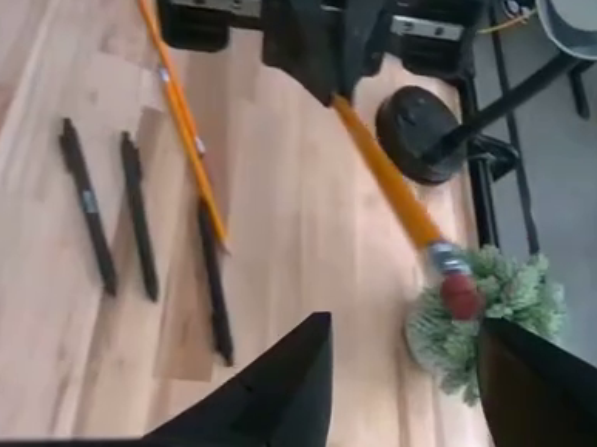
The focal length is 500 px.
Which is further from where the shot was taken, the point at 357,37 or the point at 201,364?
the point at 201,364

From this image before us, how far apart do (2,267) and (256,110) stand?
263 millimetres

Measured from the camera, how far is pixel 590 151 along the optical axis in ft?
8.653

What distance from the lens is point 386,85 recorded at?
2.066 feet

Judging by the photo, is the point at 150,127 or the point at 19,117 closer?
the point at 19,117

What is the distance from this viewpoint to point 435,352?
41.2cm

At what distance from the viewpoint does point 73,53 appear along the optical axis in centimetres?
44.4

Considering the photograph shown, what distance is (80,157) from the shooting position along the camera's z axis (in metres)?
0.403

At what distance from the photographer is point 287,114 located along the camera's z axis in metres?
0.532

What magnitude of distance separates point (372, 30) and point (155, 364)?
0.886 ft

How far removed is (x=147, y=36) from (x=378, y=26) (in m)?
0.294

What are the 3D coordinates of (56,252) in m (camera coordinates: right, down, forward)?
(-0.168, 0.021, 0.374)

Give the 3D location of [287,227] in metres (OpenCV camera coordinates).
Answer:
(-0.008, 0.004, 0.474)

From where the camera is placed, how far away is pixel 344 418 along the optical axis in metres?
0.422

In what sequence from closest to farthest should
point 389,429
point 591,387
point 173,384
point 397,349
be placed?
point 591,387 < point 173,384 < point 389,429 < point 397,349

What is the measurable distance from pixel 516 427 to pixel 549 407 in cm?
1.4

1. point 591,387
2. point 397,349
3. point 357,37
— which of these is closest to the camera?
point 591,387

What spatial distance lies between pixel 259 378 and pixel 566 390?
0.044 m

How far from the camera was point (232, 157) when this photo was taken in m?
0.477

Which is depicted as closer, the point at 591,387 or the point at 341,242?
the point at 591,387

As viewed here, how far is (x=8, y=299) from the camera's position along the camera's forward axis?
1.143 ft

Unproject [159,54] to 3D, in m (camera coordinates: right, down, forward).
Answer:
(-0.124, -0.153, 0.483)

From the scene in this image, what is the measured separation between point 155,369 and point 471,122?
16.79 inches
